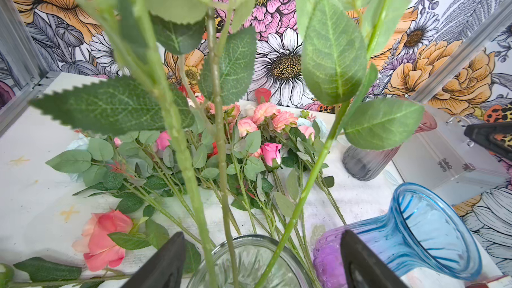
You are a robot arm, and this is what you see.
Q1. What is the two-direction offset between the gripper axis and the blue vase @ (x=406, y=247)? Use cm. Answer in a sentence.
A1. Aligning the claw with the blue vase @ (x=406, y=247) in the gripper's own frame takes 15.4 cm to the right and 10.9 cm down.

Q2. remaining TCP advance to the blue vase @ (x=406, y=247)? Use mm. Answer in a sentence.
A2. Along the tool axis, the blue vase @ (x=406, y=247) sits beyond the tool tip by 72 mm.

